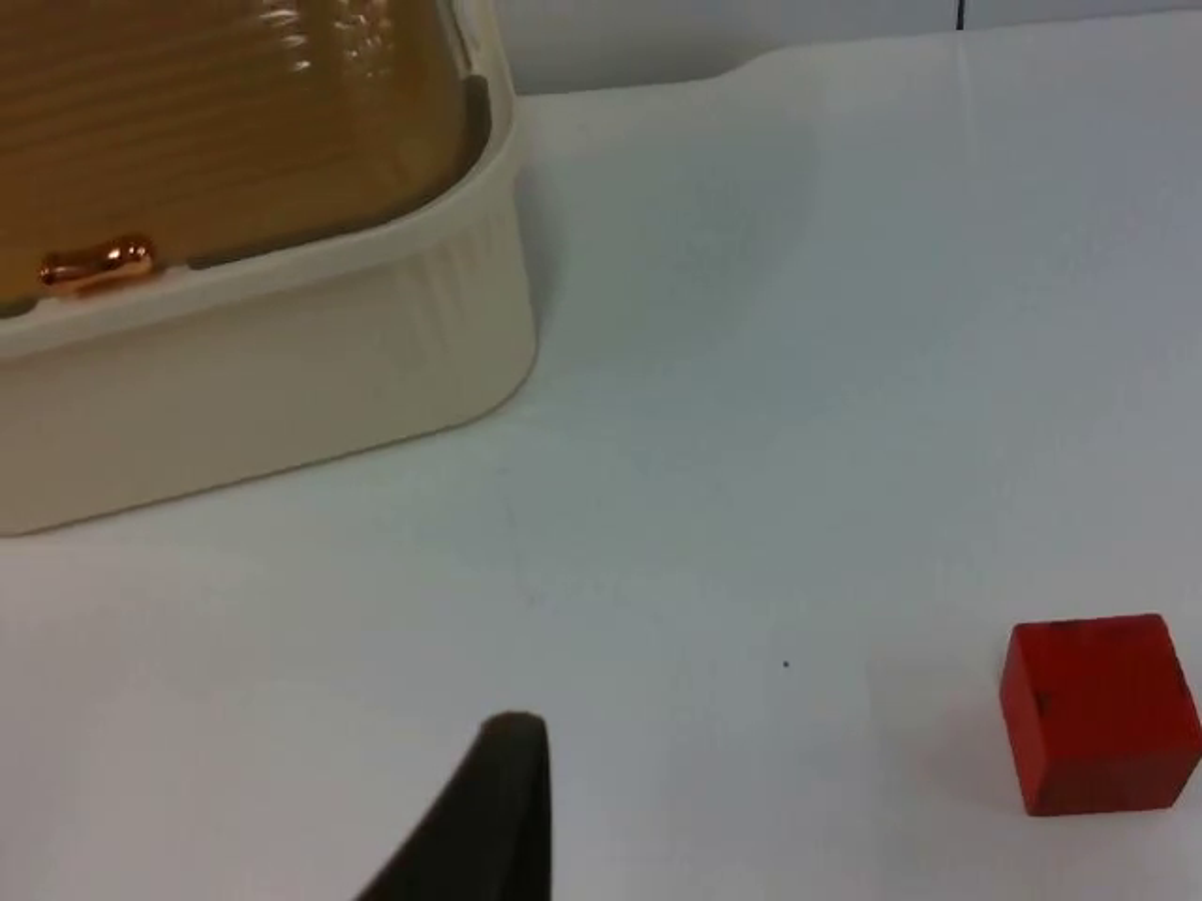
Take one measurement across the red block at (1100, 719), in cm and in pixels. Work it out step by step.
True size ≈ 6.6 cm
Edge pixels: (1093, 617), (1108, 812)
Size in the image = sqrt((1108 - 1093)^2 + (812 - 617)^2) = 196 px
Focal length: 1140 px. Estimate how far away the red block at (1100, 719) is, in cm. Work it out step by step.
Distance = focal length * true size / size in the image = 1140 * 6.6 / 196 = 38.4 cm
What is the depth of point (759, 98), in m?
0.702
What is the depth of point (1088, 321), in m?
0.542
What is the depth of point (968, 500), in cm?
48.8
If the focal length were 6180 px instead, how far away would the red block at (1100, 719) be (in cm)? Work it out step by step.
Distance = focal length * true size / size in the image = 6180 * 6.6 / 196 = 208.1 cm
